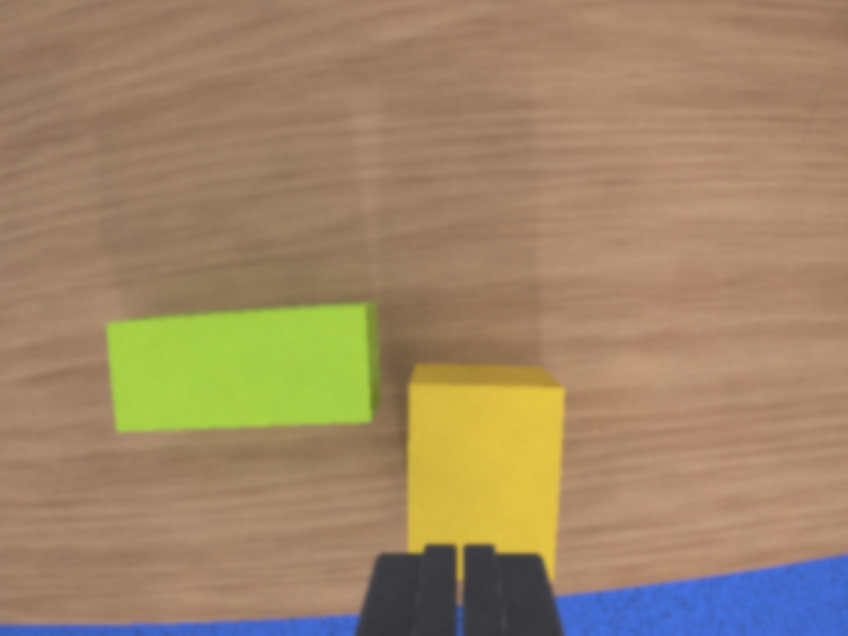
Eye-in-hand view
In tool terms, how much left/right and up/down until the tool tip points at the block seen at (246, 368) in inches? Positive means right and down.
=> [-2.6, -1.2]
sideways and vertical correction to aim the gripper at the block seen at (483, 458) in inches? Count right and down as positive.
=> [0.3, -0.2]
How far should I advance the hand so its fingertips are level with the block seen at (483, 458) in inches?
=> 3.4
